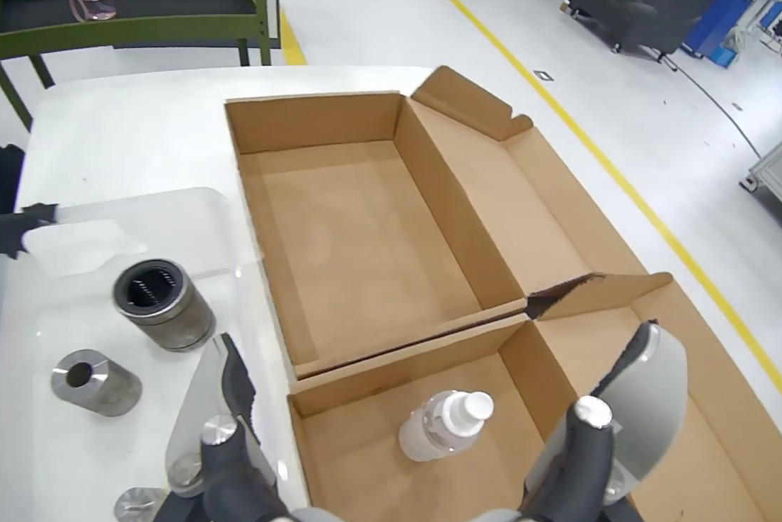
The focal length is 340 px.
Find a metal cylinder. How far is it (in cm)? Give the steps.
Location: (173, 329)
Edges: (141, 329), (190, 280)
Size in the image = √((190 - 141)² + (329 - 280)²) = 69 px
Actual size ≈ 4.9 cm
Depth = focal length × actual size / size in the image = 340 × 4.9 / 69 = 24.1 cm
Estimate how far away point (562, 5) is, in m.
2.71
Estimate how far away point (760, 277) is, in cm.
157.3
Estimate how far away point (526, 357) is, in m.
0.32
